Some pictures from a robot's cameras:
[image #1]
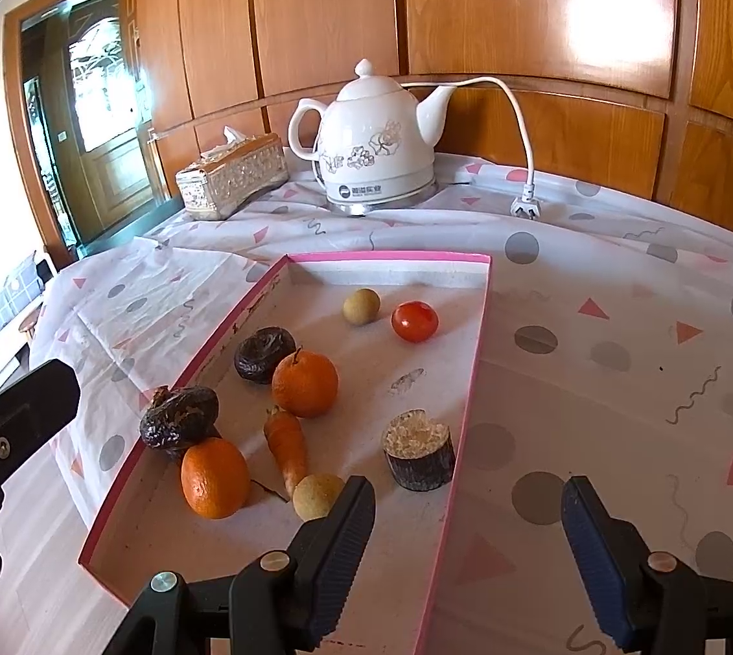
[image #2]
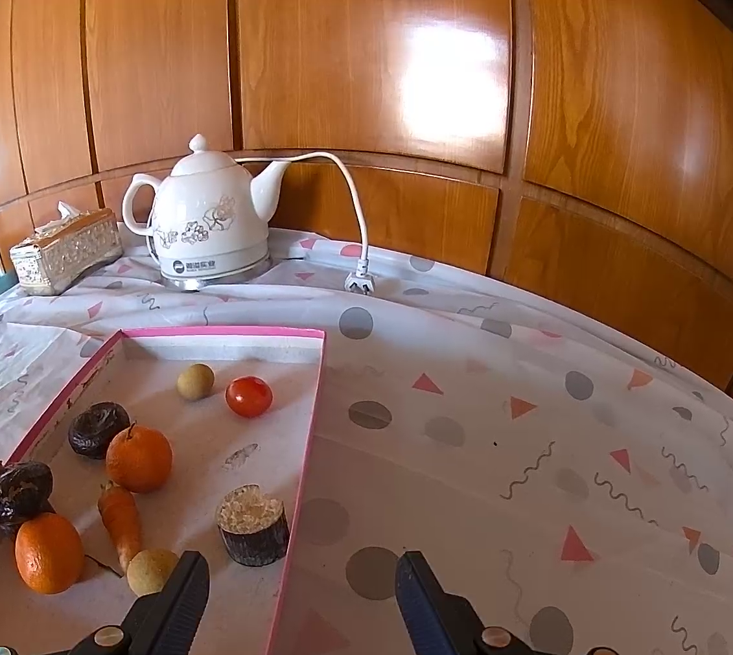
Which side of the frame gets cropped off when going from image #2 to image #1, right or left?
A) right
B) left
A
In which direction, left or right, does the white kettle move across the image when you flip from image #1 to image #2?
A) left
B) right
A
